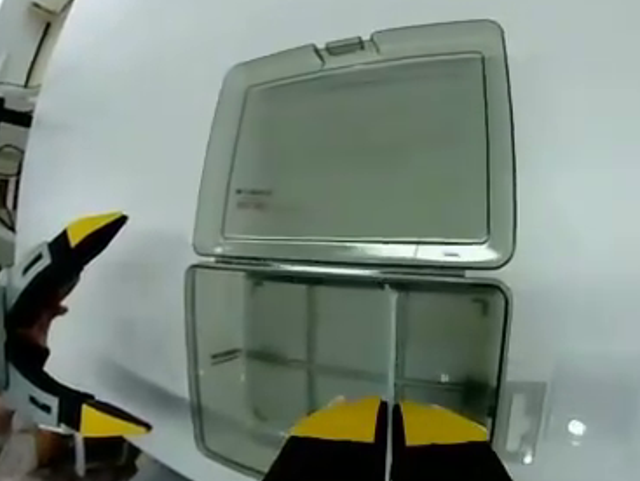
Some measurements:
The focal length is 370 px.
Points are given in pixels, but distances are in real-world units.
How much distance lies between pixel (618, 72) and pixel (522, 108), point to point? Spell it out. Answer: six centimetres
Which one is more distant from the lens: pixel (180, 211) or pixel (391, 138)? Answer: pixel (180, 211)
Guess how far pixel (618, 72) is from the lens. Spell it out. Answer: thirteen centimetres
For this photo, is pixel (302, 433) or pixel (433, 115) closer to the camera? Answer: pixel (302, 433)
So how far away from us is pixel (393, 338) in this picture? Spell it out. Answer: eighteen centimetres
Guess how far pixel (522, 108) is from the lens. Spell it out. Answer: sixteen centimetres
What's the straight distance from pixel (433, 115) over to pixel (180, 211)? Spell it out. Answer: twenty centimetres
